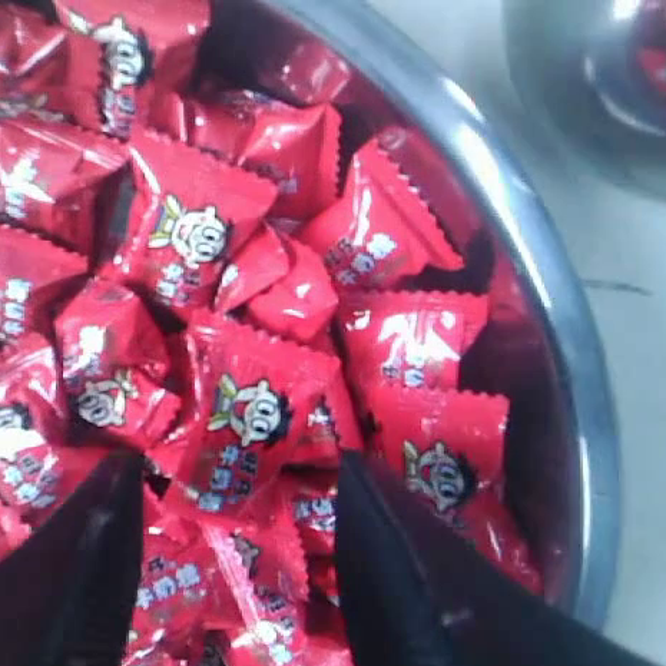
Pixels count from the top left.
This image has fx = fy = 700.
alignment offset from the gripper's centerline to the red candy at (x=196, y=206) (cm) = left 1, up 4
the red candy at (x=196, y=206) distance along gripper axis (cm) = 3
